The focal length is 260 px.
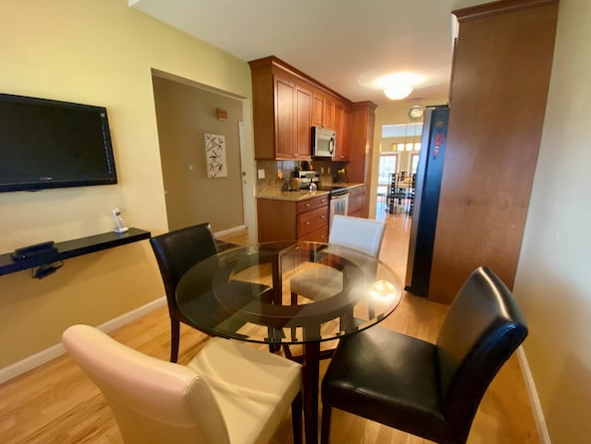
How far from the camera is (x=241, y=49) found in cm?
257

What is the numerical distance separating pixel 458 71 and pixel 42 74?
111 inches

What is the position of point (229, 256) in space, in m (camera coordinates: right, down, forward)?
(-0.49, 0.26, 1.95)

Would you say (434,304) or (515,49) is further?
(434,304)

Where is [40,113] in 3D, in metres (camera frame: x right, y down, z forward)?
(-1.50, -0.64, 1.55)

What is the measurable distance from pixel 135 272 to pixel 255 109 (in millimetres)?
2093

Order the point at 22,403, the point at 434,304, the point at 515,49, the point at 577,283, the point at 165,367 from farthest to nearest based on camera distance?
the point at 434,304 > the point at 515,49 > the point at 22,403 > the point at 577,283 > the point at 165,367

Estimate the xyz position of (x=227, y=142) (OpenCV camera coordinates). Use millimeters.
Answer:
(-1172, -1382, 4560)

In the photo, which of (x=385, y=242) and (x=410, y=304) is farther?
(x=385, y=242)

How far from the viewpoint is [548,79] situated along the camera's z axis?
5.89 ft

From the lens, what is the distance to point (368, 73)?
323cm

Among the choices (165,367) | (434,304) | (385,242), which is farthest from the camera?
(385,242)

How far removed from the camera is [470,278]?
1110 millimetres

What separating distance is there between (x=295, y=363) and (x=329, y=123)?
3.90 metres

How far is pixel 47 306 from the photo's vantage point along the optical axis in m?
1.74

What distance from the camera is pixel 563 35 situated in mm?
1620

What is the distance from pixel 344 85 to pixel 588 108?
3.04 m

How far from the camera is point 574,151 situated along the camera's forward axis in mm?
1336

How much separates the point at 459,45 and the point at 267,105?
1.83 m

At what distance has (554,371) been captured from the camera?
1.25 meters

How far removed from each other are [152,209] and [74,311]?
899 millimetres

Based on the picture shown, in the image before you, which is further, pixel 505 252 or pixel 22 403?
pixel 505 252

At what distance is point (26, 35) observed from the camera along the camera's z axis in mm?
1479
